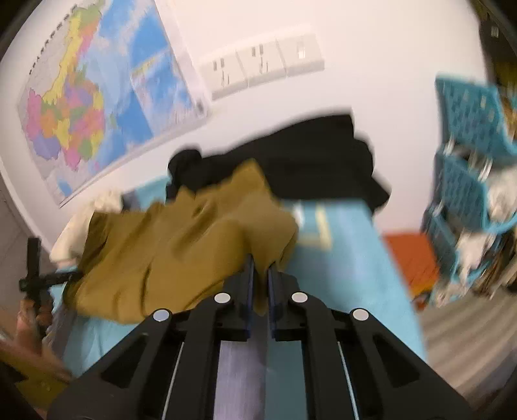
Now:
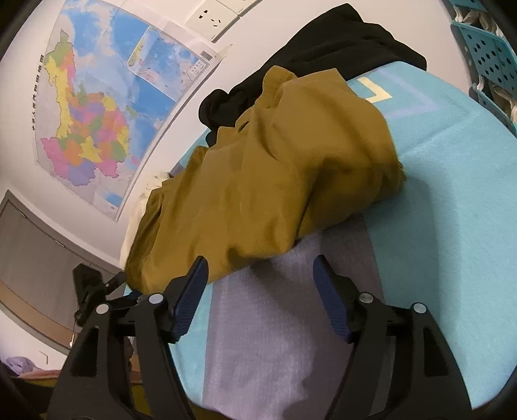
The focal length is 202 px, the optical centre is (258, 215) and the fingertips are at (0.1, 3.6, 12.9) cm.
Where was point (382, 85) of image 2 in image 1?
[331, 225]
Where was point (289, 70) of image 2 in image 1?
[263, 175]
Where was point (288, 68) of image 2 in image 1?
[264, 169]
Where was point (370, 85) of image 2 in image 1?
[322, 220]
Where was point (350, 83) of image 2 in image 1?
[307, 205]
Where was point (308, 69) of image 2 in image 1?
[282, 182]
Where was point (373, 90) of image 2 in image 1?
[322, 227]
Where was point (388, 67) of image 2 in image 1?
[348, 206]
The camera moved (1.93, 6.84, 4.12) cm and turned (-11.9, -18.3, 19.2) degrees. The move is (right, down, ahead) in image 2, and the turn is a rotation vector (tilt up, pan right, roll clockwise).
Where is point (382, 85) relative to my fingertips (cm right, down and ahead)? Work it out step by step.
Same point in image 1: (331, 225)
Lens distortion: too large to triangulate
Estimated depth ≈ 14.5 cm
Right of the camera ≈ 12.9 cm
Down from the camera ≈ -13.4 cm
From the fingertips = (right, down, depth) − fingertips = (12.9, -13.4, 14.5) − (0.1, 3.6, 12.9) = (12.8, -17.0, 1.6) cm
Between the fingers? no
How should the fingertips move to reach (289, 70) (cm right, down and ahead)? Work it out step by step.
Same point in image 1: (263, 175)
Lens distortion: too large to triangulate
Estimated depth ≈ 21.9 cm
Right of the camera ≈ 4.2 cm
Down from the camera ≈ -19.6 cm
From the fingertips = (right, down, depth) − fingertips = (4.2, -19.6, 21.9) − (0.1, 3.6, 12.9) = (4.1, -23.2, 9.0) cm
Between the fingers? no
